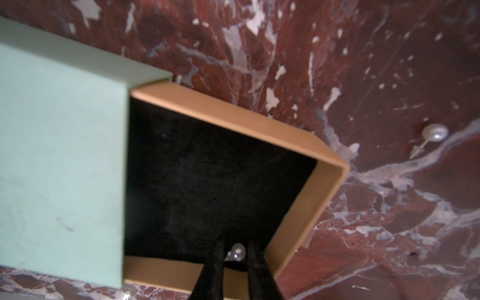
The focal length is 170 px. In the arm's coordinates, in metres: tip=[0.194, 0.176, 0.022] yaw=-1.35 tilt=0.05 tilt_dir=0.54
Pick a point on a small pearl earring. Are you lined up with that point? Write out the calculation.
Small pearl earring: at (238, 251)
Spot straight below the gripper: (235, 247)
Error right in the image: about 0.001 m
Error up in the image: about 0.001 m
Image right, in the arm's axes = (cos(yaw), sin(yaw)) = (cos(-1.35), sin(-1.35)) = (0.219, -0.976)
Image up, in the arm's axes = (-sin(yaw), cos(yaw)) = (0.976, 0.219)
Move = error right * image right + error up * image up = 0.001 * (0.219, -0.976) + 0.001 * (0.976, 0.219) = (0.001, -0.001) m
Goal = tip + move = (0.194, 0.176) + (0.001, -0.001) = (0.195, 0.175) m
Distance to move = sqrt(0.001^2 + (-0.001)^2) = 0.001 m
Lined up (within 0.02 m)? 0.001 < 0.02, so yes
